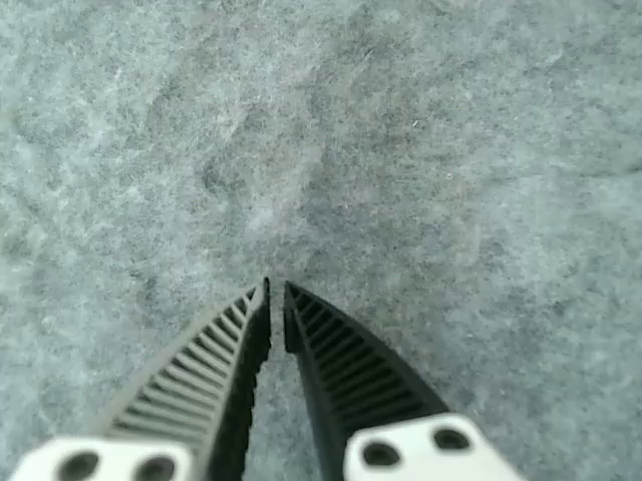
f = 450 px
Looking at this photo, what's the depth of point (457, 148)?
Approximately 15.1cm

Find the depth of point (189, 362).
Approximately 9.8cm

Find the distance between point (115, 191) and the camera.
Approximately 15.0cm

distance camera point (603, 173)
Approximately 14.9cm

